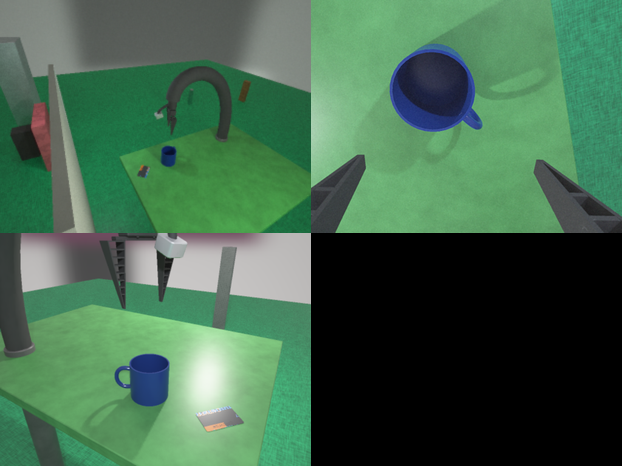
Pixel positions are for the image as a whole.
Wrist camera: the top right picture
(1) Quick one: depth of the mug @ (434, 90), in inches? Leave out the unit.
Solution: 12.5
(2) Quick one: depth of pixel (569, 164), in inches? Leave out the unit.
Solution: 15.4
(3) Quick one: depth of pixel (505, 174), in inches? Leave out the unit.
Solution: 15.3
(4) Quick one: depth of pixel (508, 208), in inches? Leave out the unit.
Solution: 16.4
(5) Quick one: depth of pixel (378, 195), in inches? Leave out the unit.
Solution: 15.0
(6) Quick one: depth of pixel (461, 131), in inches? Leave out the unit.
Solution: 13.8
